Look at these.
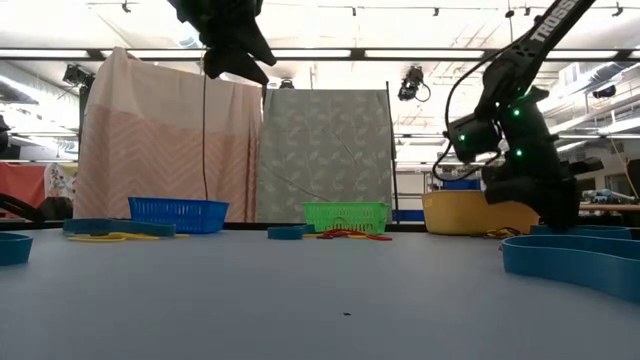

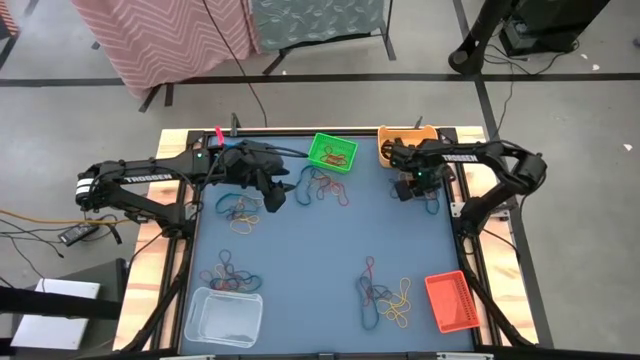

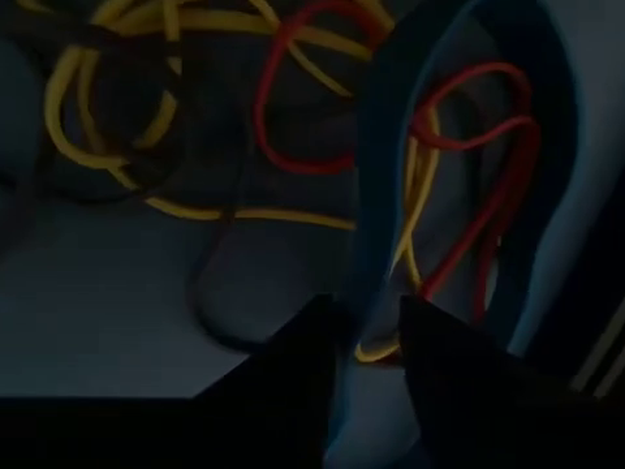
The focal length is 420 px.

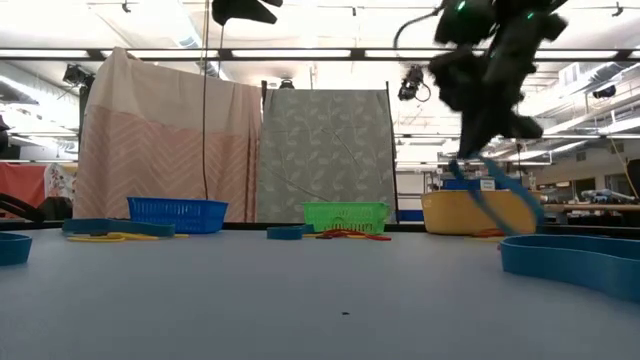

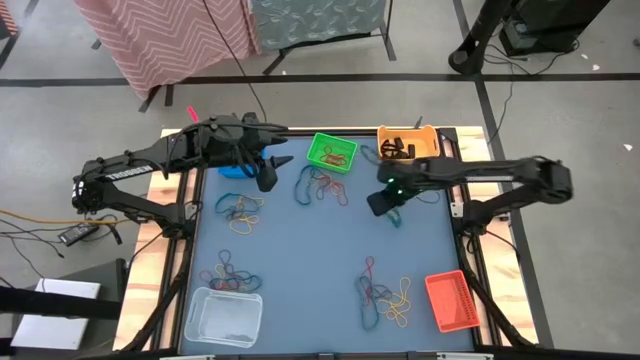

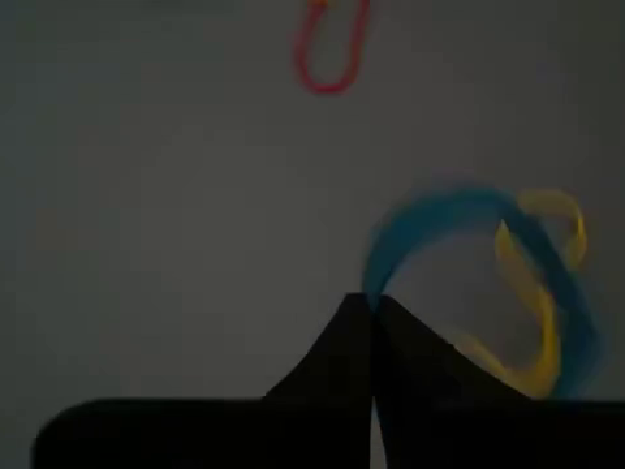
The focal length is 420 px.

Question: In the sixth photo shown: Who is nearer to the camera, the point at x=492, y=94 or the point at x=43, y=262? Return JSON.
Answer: {"value": "point at x=492, y=94"}

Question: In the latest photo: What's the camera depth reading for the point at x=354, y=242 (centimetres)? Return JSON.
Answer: {"value_cm": 21.7}

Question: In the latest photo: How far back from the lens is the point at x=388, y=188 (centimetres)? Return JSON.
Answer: {"value_cm": 20.7}

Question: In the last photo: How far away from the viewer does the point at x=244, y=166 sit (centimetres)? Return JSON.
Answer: {"value_cm": 24.0}

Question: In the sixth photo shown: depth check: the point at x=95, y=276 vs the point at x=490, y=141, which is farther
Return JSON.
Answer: {"value": "point at x=95, y=276"}

